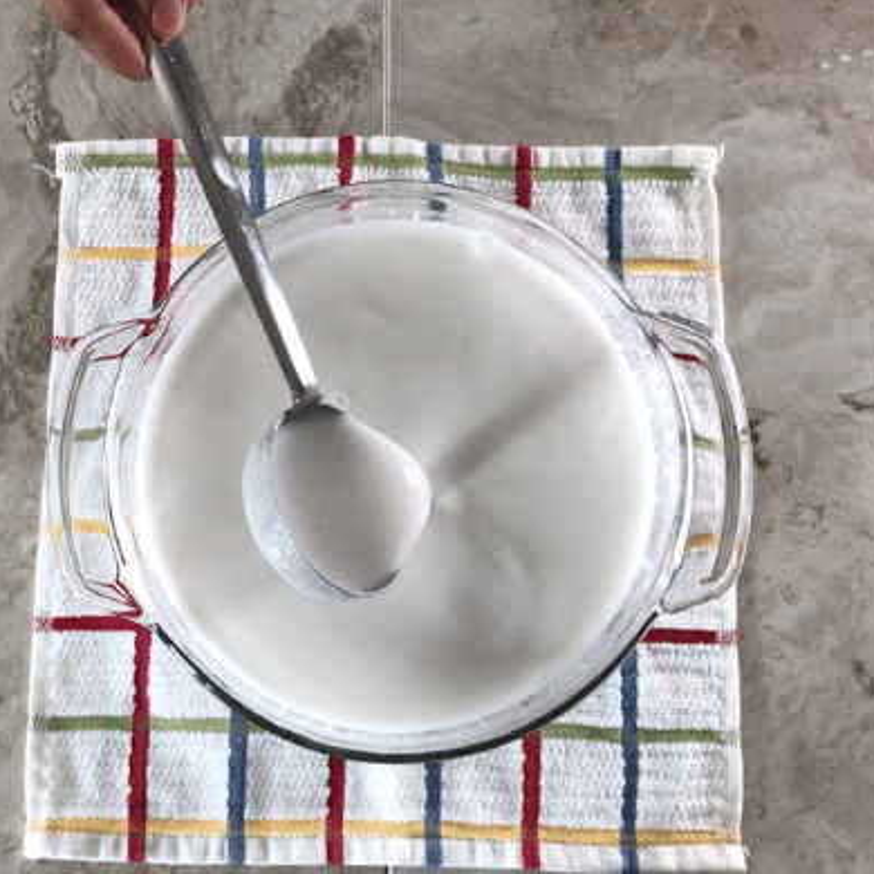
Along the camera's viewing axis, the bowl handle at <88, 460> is 27.7 inches out.
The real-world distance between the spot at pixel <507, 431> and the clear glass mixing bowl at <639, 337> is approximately 3.1 inches.
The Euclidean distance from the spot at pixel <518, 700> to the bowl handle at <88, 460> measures 8.0 inches.
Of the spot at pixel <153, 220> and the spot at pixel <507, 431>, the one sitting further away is the spot at pixel <153, 220>.
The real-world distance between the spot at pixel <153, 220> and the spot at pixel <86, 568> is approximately 6.4 inches.
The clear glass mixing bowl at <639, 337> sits 27.0 inches from the camera.
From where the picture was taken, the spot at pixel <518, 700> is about 26.1 inches away.
